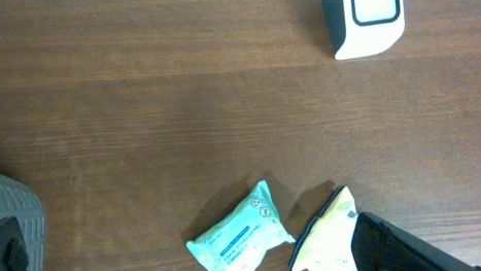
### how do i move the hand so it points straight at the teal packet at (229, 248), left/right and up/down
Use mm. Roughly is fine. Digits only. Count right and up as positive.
[47, -260]

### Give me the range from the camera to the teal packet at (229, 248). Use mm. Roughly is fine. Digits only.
416

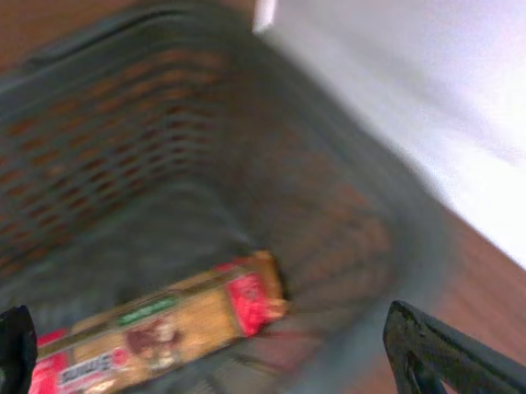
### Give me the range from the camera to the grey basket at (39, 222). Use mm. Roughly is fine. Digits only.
416

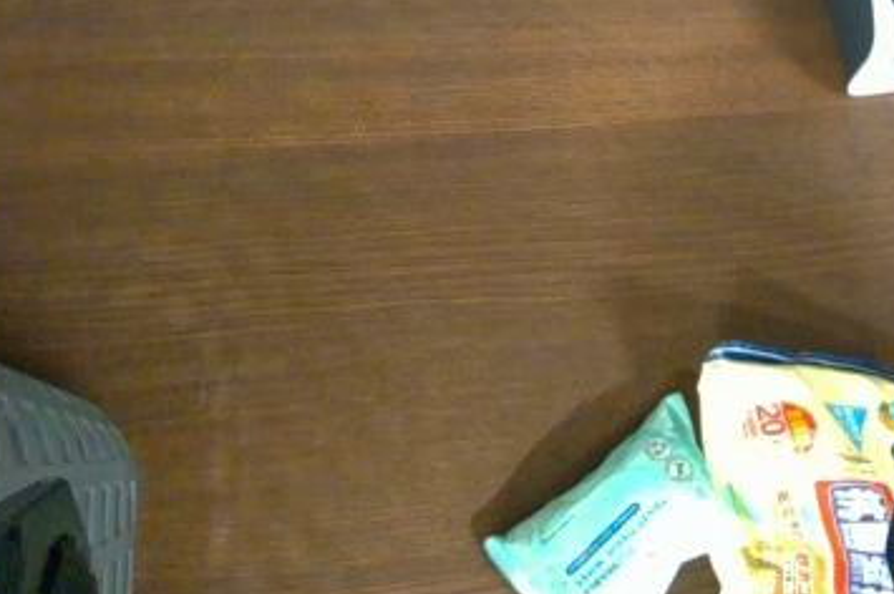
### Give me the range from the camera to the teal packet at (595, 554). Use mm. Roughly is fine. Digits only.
412

